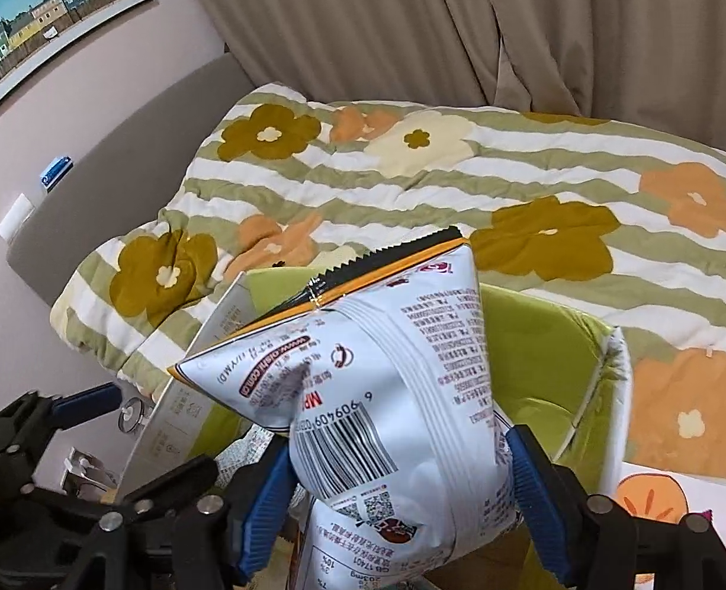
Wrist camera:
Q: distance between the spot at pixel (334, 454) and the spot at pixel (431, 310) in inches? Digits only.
1.9

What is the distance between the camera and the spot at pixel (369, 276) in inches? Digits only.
4.4

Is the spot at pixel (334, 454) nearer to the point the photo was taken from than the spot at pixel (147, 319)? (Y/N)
Y.

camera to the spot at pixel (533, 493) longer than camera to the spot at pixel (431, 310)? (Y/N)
N.

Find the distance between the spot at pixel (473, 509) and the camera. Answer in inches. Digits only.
3.3

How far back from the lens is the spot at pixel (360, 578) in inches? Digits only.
3.2

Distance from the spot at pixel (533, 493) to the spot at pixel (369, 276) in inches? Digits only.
3.1

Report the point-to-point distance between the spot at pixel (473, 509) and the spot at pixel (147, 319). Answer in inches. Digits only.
26.8

